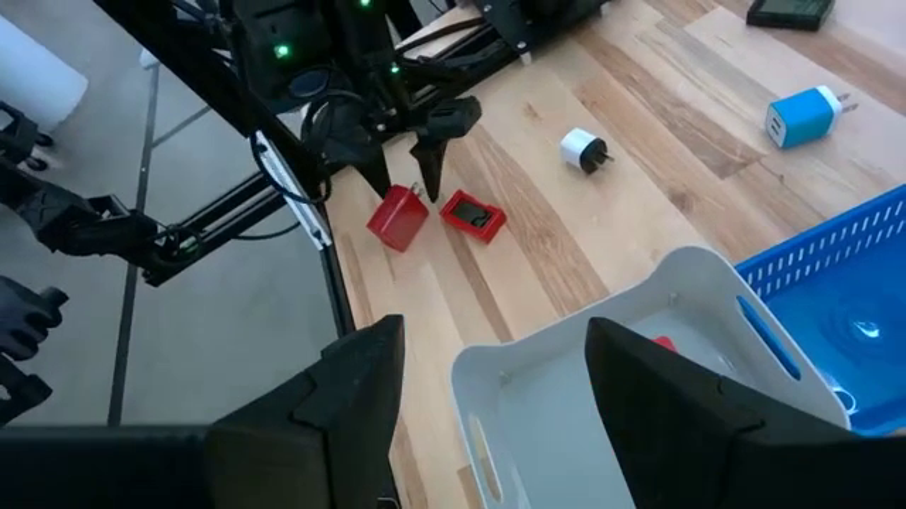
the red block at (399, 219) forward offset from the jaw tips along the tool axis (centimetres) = 36.6
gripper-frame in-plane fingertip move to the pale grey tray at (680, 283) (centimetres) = 15.5 to the right; 8.0 down
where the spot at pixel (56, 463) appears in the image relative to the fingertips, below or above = below
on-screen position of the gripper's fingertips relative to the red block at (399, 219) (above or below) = below
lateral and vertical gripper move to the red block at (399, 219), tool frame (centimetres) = 6.7 to the left; 7.5 down
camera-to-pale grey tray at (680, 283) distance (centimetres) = 33.5
